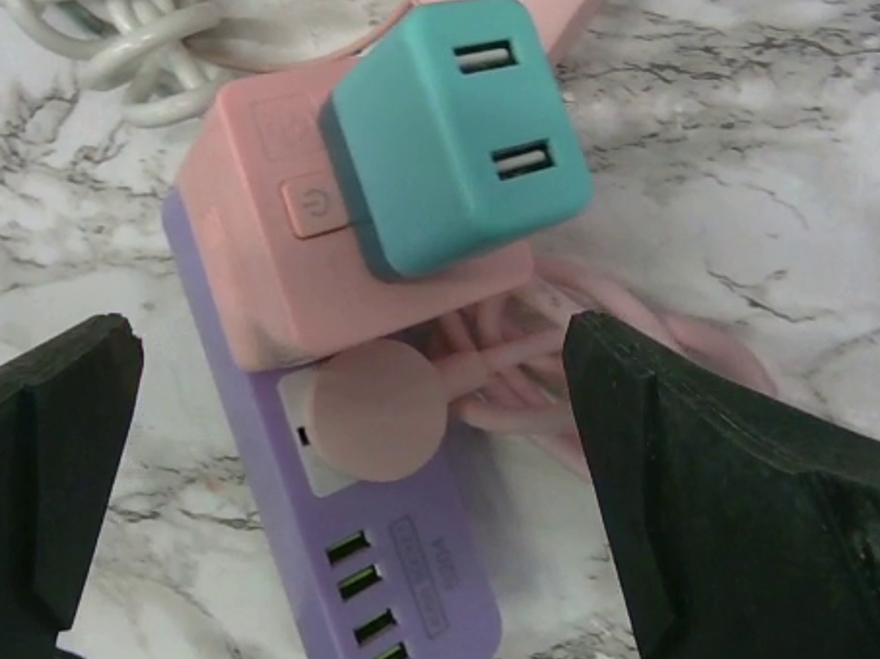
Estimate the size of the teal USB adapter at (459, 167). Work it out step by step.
Actual span ≈ 3.9 cm
Endpoints: (404, 18), (490, 249)
Span in the image = √((490 - 404)² + (249 - 18)²) = 246 px
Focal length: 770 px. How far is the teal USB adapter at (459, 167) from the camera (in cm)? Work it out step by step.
Depth = focal length · actual span / span in the image = 770 · 3.9 / 246 = 12.2 cm
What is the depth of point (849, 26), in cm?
19.7
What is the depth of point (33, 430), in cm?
10.5
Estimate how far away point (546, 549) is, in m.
0.234
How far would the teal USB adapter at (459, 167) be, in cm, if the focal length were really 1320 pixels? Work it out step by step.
Depth = focal length · actual span / span in the image = 1320 · 3.9 / 246 = 20.9 cm
